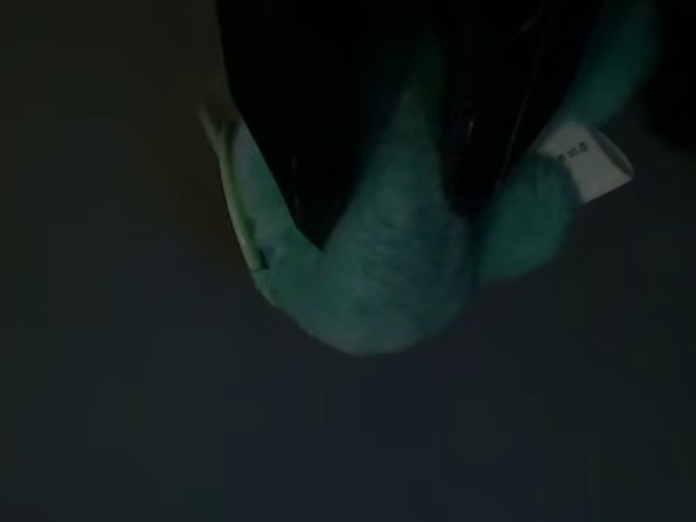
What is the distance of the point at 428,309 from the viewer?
10.3 cm

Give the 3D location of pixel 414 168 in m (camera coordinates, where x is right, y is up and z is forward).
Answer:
(0.009, 0.012, 0.088)

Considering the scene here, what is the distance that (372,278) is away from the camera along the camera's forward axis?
0.323 feet

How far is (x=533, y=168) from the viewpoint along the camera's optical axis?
10.0 centimetres

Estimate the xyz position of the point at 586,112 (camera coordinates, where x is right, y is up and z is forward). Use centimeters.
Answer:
(3.5, 2.1, 9.6)

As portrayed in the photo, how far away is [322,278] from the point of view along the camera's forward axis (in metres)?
0.106

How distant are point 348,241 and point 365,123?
0.018 metres

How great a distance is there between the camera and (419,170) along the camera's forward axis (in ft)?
0.290

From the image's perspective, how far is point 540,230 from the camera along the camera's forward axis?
103 mm

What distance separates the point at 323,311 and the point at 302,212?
0.021m

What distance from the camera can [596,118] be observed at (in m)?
0.097

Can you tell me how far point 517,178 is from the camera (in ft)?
0.328

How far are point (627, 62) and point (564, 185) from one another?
0.019m

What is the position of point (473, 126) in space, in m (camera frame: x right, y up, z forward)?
(0.016, 0.017, 0.083)

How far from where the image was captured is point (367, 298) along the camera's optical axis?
101mm

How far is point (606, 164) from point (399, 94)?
36mm
